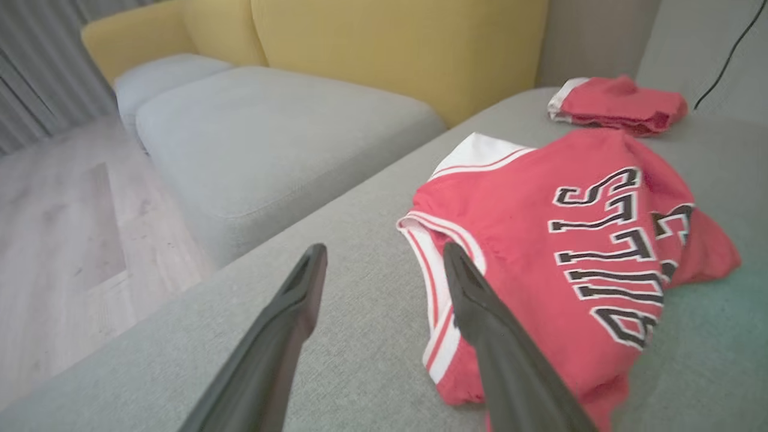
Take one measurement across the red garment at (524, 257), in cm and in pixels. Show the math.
Physical span ~ 23.1 cm
Opposite edges: (428, 181), (641, 350)
Apparent span = sqrt((641 - 428)**2 + (350 - 181)**2) = 272 px
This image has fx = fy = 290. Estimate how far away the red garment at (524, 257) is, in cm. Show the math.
Depth = focal length * physical span / apparent span = 290 * 23.1 / 272 = 24.6 cm
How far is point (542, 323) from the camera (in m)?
0.171
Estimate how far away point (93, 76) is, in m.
2.427
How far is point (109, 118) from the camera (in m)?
2.421
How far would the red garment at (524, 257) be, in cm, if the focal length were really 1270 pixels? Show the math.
Depth = focal length * physical span / apparent span = 1270 * 23.1 / 272 = 107.9 cm
